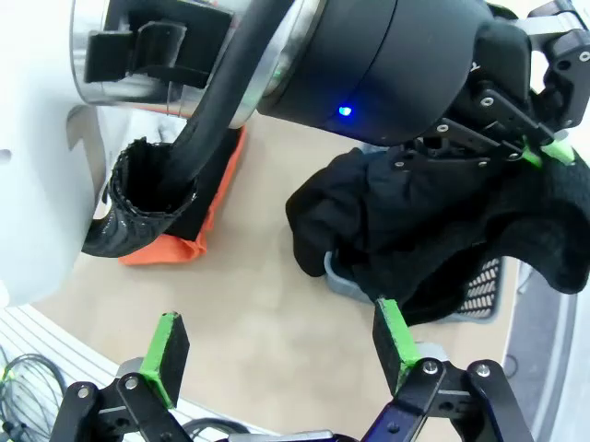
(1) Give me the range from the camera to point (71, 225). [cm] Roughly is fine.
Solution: Approx. 10 centimetres.
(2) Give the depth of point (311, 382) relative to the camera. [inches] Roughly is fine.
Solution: Approx. 17 inches.
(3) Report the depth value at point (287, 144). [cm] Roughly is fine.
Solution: Approx. 57 centimetres.
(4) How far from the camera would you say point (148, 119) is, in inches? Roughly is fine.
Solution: Approx. 17 inches.
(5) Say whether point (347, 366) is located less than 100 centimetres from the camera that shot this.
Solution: Yes.
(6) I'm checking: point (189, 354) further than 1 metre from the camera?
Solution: No.
